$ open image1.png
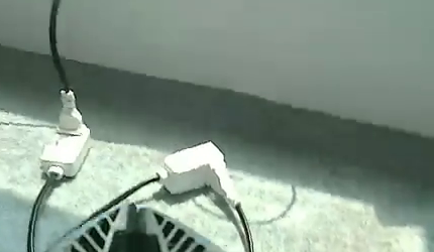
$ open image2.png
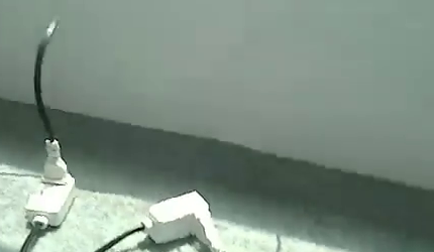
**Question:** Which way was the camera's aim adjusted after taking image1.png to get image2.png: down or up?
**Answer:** up

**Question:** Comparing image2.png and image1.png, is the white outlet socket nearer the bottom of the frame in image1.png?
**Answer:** no

